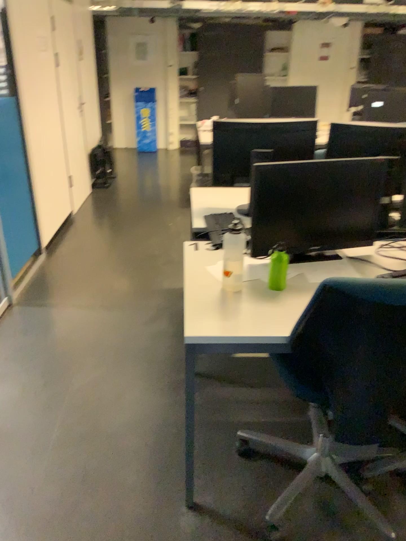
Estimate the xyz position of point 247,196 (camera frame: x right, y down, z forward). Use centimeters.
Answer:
(25, -37, 244)

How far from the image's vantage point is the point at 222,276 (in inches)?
66.1

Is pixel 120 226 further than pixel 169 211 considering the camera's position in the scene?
No

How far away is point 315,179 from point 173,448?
125 cm

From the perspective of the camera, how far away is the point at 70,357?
2.46 meters

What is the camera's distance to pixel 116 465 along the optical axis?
180 cm

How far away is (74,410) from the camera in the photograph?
208 cm

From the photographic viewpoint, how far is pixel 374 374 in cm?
121

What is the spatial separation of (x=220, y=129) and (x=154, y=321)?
1.23 meters

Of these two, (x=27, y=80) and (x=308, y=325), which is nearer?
(x=308, y=325)

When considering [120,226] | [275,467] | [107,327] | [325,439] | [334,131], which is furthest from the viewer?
[120,226]

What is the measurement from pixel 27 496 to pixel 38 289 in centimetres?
175

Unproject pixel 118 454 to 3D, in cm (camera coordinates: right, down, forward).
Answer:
(-34, 78, 185)

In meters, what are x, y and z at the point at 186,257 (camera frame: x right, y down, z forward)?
(-0.07, -0.03, 1.87)

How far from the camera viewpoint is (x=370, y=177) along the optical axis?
1.83m

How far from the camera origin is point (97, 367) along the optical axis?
2383mm

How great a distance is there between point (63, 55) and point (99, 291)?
2713 millimetres

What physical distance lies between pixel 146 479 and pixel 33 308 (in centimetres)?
160

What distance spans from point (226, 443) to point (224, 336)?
779 millimetres

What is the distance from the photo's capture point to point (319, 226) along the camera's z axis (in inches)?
73.3

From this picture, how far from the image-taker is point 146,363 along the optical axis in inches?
95.4

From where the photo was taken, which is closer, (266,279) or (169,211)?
(266,279)

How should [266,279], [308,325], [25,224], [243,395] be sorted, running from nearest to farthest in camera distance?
[308,325], [266,279], [243,395], [25,224]
